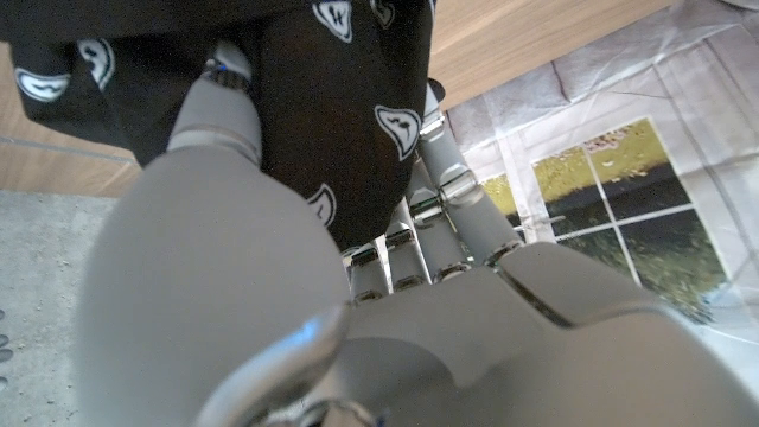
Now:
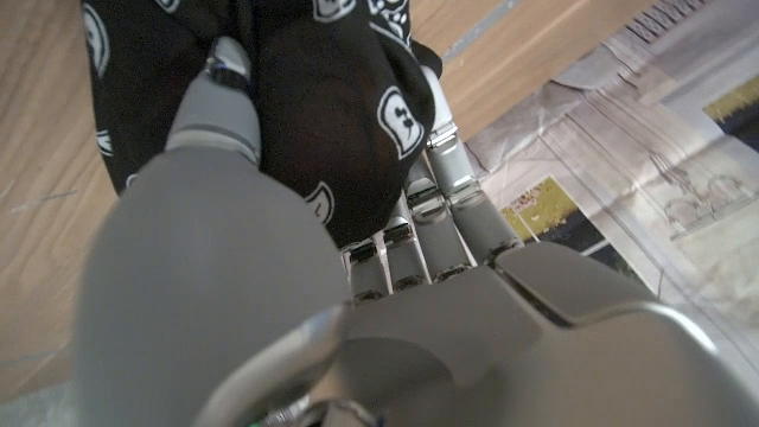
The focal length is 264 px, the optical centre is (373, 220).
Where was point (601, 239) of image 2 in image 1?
[685, 202]
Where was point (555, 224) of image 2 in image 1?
[630, 175]
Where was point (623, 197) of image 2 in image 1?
[739, 158]
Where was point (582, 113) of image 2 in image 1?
[730, 40]
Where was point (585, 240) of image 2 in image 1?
[662, 200]
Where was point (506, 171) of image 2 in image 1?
[592, 104]
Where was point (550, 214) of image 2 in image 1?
[629, 162]
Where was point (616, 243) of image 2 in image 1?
[702, 211]
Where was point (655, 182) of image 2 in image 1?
out of view
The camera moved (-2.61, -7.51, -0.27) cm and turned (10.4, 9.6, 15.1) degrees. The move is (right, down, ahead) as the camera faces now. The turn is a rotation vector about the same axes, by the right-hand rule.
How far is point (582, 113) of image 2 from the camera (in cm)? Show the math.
Match in image 1: (730, 40)
Lens distortion: small, but non-square pixels can throw off triangulation
Depth by eye ≈ 44.4 cm
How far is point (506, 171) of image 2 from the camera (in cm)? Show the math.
Match in image 1: (592, 104)
Lens distortion: small, but non-square pixels can throw off triangulation
Depth by eye ≈ 49.1 cm
